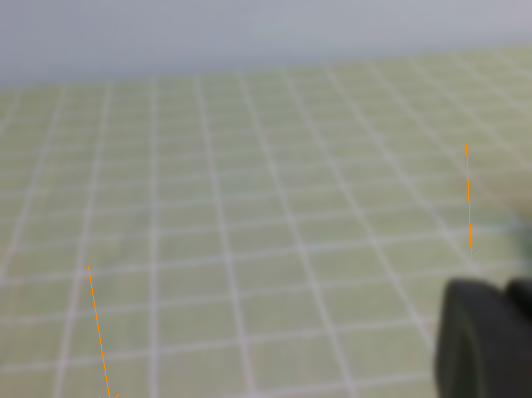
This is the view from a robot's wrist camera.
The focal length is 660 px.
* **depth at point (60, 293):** 442 mm
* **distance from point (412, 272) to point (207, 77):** 426 mm
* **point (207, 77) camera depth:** 795 mm
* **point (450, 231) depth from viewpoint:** 498 mm
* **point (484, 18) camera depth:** 808 mm
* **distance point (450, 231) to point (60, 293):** 281 mm
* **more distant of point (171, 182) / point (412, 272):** point (171, 182)
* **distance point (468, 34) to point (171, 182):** 448 mm
